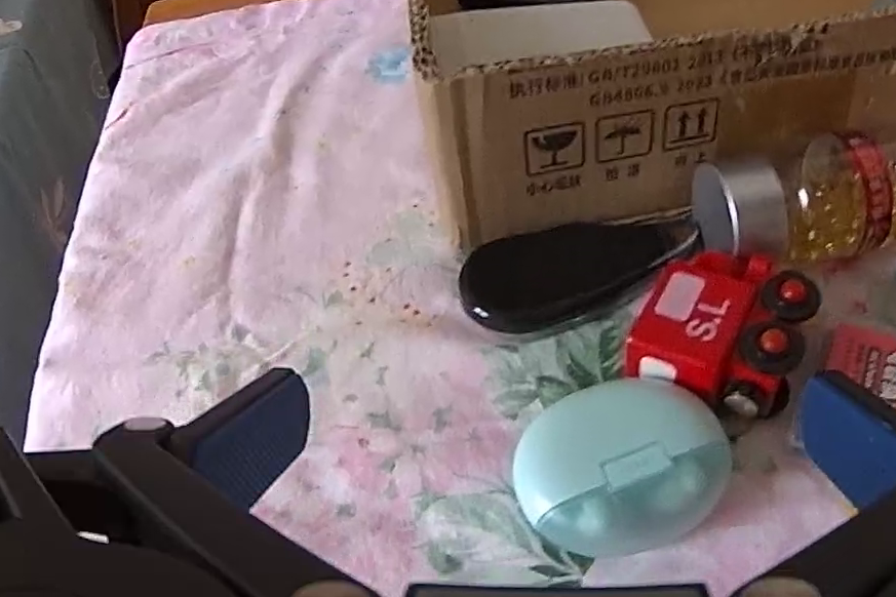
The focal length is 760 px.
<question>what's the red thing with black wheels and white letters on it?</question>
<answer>it's a small toy vehicle.</answer>
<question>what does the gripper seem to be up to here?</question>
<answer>probably getting ready to pick up an item</answer>
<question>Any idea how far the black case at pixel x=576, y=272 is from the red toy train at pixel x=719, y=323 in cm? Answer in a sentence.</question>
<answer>In the real scene, the black case at pixel x=576, y=272 and the red toy train at pixel x=719, y=323 are separated by 5.7 centimeters, point to point.</answer>
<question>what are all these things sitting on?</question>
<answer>they're on a pink cloth with a floral pattern.</answer>
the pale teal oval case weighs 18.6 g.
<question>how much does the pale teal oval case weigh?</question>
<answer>18.6 g</answer>
